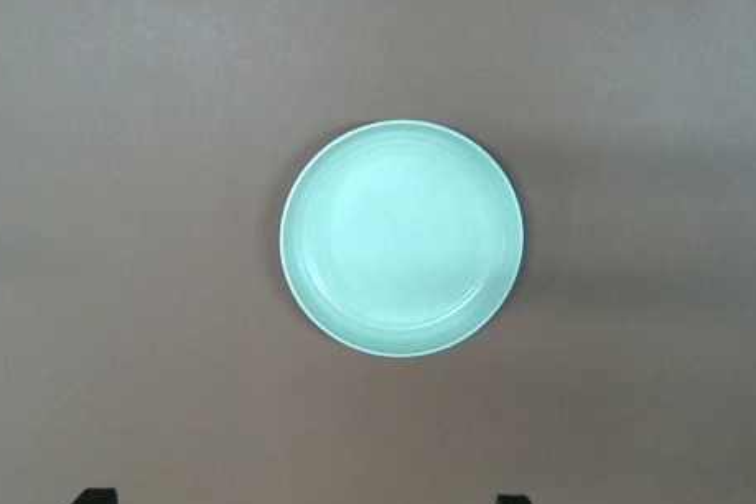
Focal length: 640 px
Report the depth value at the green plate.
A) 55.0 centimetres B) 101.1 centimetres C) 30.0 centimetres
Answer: A) 55.0 centimetres
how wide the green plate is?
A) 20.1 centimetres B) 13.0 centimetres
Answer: A) 20.1 centimetres
